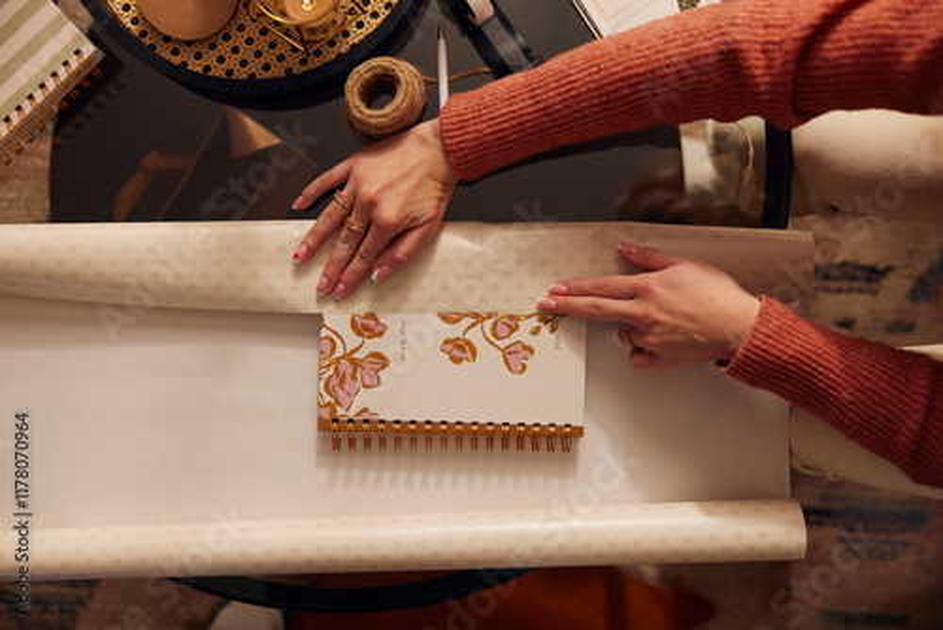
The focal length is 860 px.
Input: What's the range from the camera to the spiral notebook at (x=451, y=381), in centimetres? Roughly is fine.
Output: roughly 68 centimetres
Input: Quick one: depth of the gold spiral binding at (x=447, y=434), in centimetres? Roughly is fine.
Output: roughly 69 centimetres
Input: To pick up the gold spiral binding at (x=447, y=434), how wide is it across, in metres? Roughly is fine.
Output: roughly 0.02 metres
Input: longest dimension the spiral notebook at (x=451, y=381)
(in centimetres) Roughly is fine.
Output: roughly 21 centimetres
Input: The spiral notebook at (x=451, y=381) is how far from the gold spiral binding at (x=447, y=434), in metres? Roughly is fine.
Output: roughly 0.05 metres
